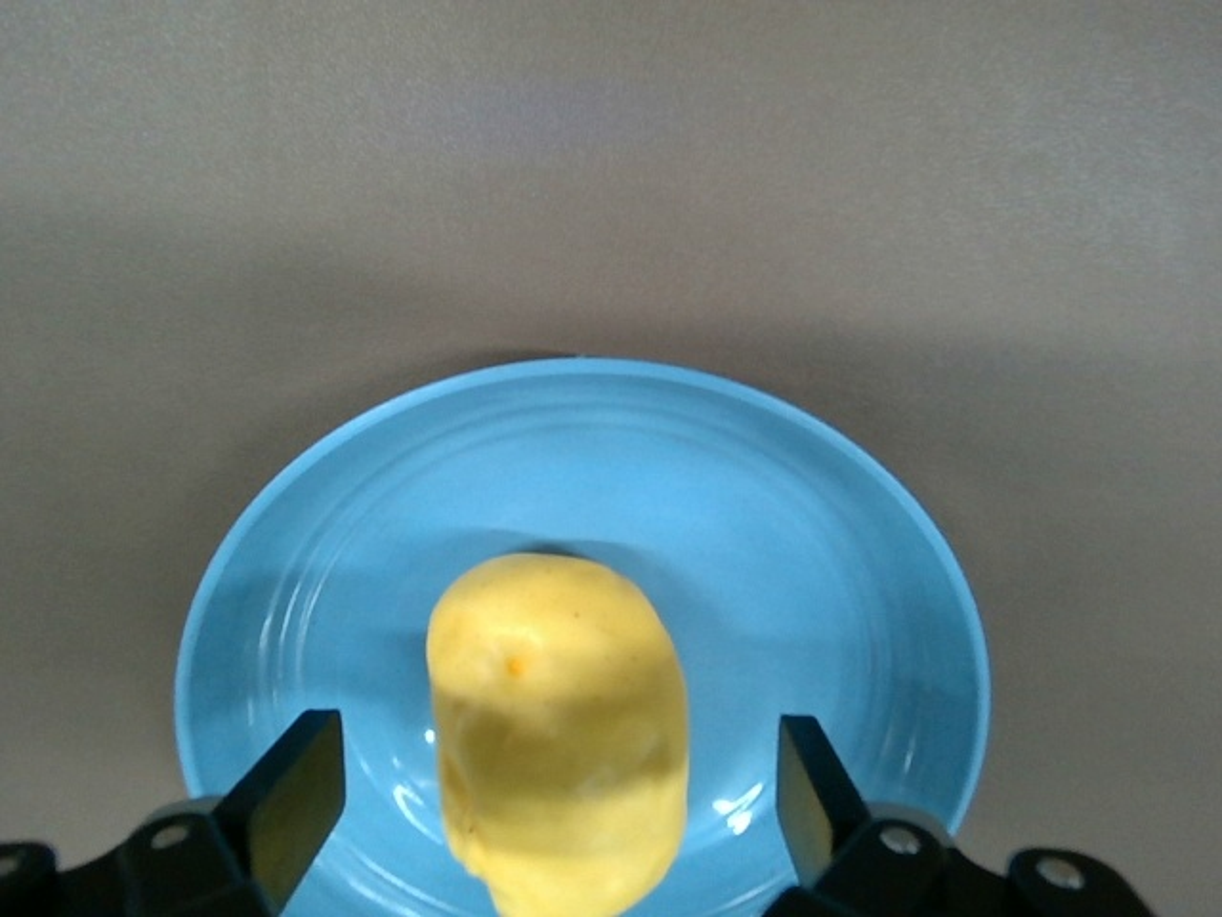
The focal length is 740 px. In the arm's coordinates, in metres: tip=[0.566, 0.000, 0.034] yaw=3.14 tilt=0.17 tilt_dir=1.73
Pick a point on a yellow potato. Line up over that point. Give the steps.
Yellow potato: at (556, 736)
Going straight down, the gripper lands at: (567, 730)
Offset right in the picture ≈ -0.002 m
Offset up in the picture ≈ 0.006 m
Picture right, in the arm's axes = (cos(yaw), sin(yaw)) = (cos(3.14), sin(3.14)) = (-1.000, 0.002)
Picture up, in the arm's axes = (-sin(yaw), cos(yaw)) = (-0.002, -1.000)
Move = offset right × picture right + offset up × picture up = -0.002 × (-1.000, 0.002) + 0.006 × (-0.002, -1.000) = (0.002, -0.006) m
Target = tip + move = (0.566, 0.000) + (0.002, -0.006) = (0.568, -0.006) m
Distance to move = √(0.002² + (-0.006)²) = 0.006 m
Lined up already (within 0.02 m)? 0.006 < 0.02, so yes
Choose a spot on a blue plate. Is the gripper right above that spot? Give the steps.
Blue plate: at (802, 518)
Going straight down, the gripper lands at: (567, 730)
Offset right in the picture ≈ 0.058 m
Offset up in the picture ≈ 0.038 m
Picture right, in the arm's axes = (cos(yaw), sin(yaw)) = (cos(3.14), sin(3.14)) = (-1.000, 0.002)
Picture up, in the arm's axes = (-sin(yaw), cos(yaw)) = (-0.002, -1.000)
Move = offset right × picture right + offset up × picture up = 0.058 × (-1.000, 0.002) + 0.038 × (-0.002, -1.000) = (-0.058, -0.038) m
Target = tip + move = (0.566, 0.000) + (-0.058, -0.038) = (0.508, -0.038) m
Distance to move = √((-0.058)² + (-0.038)²) = 0.069 m
Lined up (within 0.02 m)? 0.069 ≥ 0.02, so no
